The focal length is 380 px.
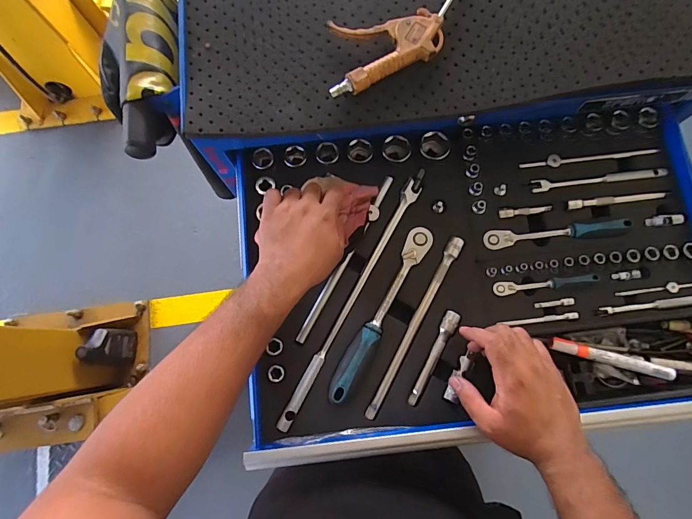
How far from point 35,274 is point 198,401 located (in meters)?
1.671

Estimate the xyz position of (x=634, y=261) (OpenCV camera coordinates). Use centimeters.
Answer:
(36.4, 0.2, 47.3)

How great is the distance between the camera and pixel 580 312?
0.464m

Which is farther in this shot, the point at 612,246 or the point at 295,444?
the point at 612,246

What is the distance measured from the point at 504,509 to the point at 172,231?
5.077 feet

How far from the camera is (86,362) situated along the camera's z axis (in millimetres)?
1153

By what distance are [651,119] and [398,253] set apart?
15.55 inches

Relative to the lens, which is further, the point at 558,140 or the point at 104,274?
the point at 104,274

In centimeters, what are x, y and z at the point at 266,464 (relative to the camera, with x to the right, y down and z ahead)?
(-8.7, 22.6, 41.2)

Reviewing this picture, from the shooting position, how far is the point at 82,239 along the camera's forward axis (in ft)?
5.128

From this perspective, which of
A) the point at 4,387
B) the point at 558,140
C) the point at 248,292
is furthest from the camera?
the point at 4,387

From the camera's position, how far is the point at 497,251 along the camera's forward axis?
487 mm

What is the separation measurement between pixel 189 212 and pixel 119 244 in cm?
32.6

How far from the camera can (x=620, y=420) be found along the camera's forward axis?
41.4 centimetres

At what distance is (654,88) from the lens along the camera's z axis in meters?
0.448

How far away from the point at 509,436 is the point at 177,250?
155.6 cm

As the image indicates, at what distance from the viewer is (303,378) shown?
459 millimetres

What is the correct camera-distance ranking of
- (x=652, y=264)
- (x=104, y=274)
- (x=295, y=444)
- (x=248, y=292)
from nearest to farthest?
(x=248, y=292)
(x=295, y=444)
(x=652, y=264)
(x=104, y=274)

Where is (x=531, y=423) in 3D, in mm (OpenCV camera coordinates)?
(182, 160, 368)

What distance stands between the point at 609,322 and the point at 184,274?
1.558m

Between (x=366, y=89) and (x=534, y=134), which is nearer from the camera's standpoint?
(x=366, y=89)

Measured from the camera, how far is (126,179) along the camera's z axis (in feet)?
5.125

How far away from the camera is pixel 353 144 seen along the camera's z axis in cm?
50.8
